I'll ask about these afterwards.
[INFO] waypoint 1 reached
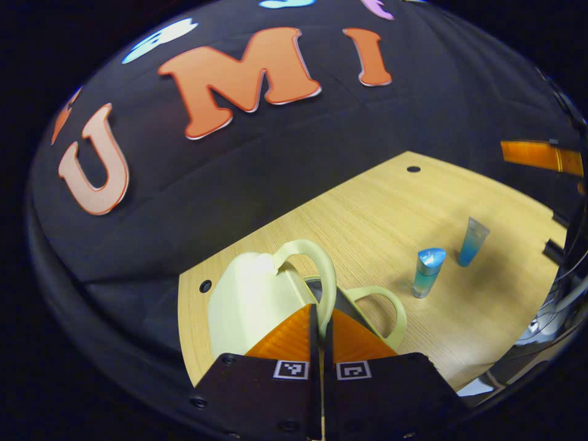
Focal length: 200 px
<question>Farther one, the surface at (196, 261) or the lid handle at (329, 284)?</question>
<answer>the surface at (196, 261)</answer>
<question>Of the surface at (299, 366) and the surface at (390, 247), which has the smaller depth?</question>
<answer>the surface at (299, 366)</answer>
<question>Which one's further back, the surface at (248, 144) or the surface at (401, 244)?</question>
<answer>the surface at (248, 144)</answer>
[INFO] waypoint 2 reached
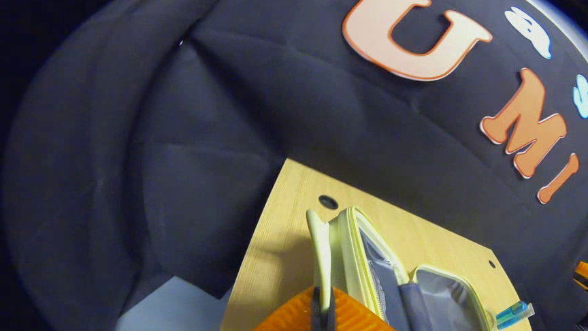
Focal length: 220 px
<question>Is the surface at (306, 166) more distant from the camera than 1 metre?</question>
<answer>no</answer>
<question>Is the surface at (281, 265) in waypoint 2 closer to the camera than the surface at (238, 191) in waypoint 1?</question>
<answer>yes</answer>
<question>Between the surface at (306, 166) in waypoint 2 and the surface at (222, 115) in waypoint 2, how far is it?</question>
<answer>about 0.300 metres</answer>
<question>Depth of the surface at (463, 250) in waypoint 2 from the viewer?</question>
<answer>about 0.569 metres</answer>
